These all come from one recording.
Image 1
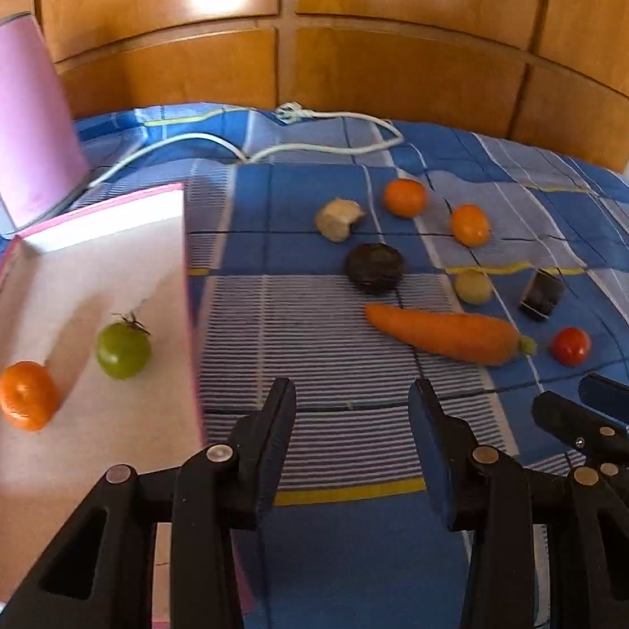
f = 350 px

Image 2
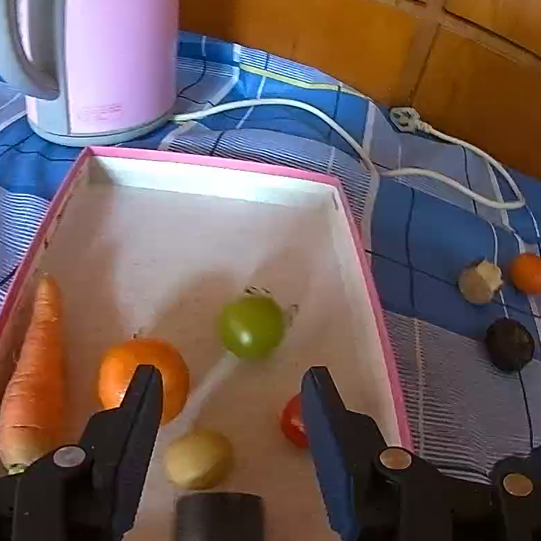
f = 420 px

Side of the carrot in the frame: left.
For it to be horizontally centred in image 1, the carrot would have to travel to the left.
